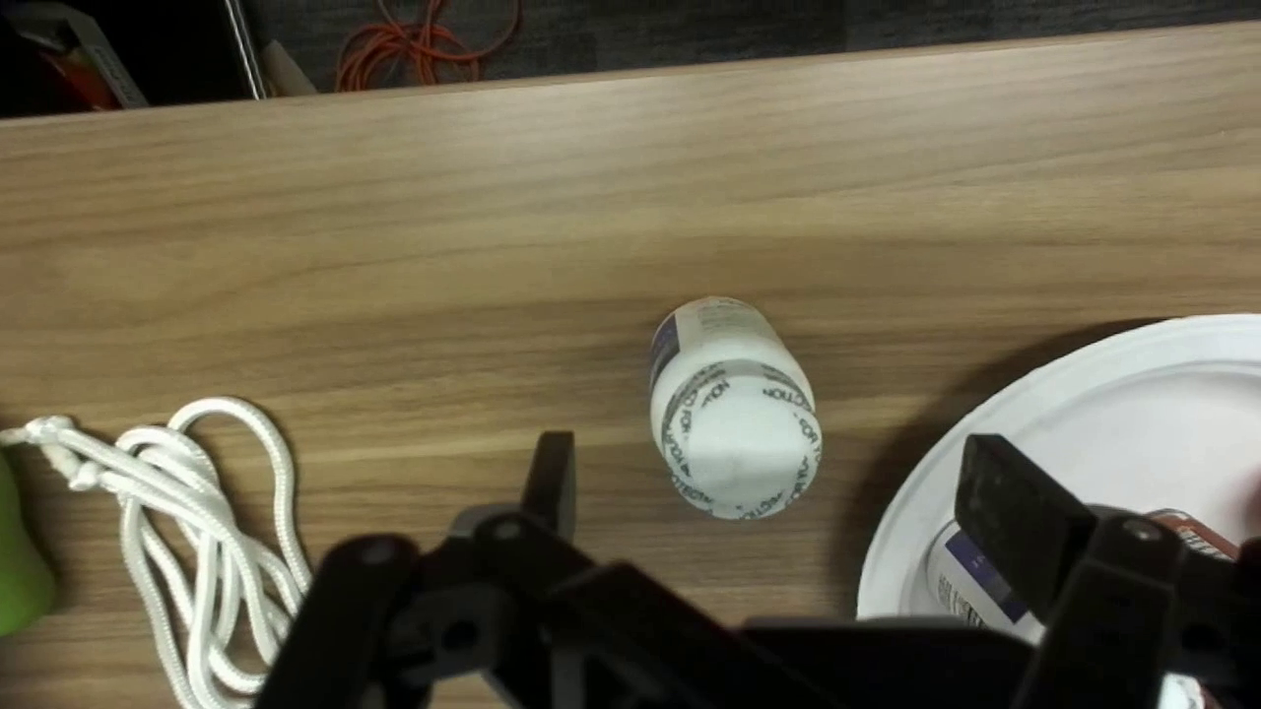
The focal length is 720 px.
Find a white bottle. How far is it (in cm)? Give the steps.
Location: (739, 422)
Endpoints: (652, 435), (808, 383)
Apparent size = √((808 - 652)² + (435 - 383)²) = 164 px
Physical size ≈ 4.3 cm
Depth = focal length · physical size / apparent size = 720 · 4.3 / 164 = 18.9 cm
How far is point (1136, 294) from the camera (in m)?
0.252
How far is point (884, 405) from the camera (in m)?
0.265
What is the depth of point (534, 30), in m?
1.235
